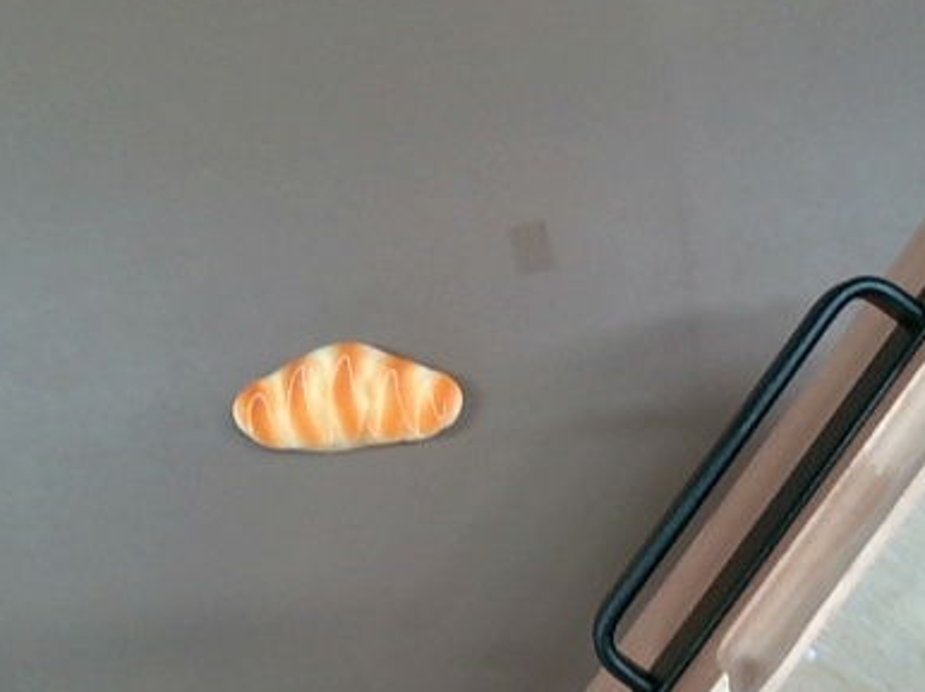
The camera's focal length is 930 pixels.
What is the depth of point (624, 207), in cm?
57.3
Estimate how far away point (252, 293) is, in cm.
57.8
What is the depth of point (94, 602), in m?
0.595
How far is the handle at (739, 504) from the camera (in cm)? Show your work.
Real span ≈ 16.5 cm
Edges: (616, 678), (895, 285)
Span in the image = sqrt((895 - 616)^2 + (678 - 285)^2) = 482 px
Distance = focal length * real span / span in the image = 930 * 16.5 / 482 = 31.8 cm
